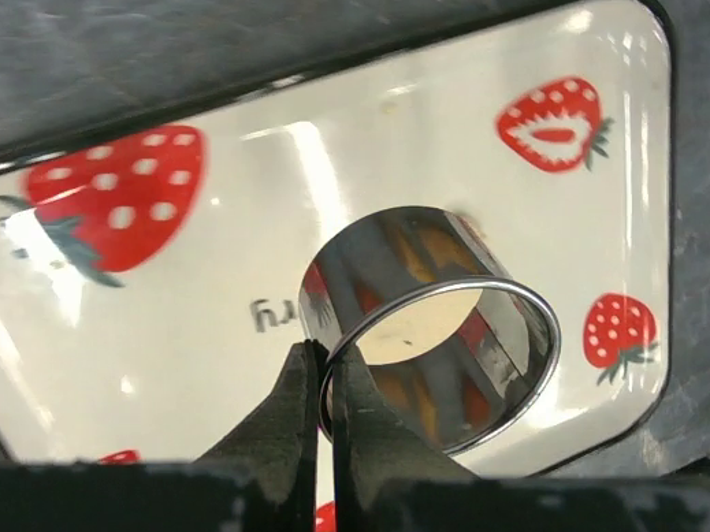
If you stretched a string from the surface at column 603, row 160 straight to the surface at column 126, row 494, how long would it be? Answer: Around 12.8 inches
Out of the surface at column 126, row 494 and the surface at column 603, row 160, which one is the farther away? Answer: The surface at column 603, row 160
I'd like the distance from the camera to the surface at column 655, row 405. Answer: Around 14.8 inches
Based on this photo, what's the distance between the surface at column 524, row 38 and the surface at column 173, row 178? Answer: Around 6.7 inches
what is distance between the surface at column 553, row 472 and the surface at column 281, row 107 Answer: Around 11.1 inches
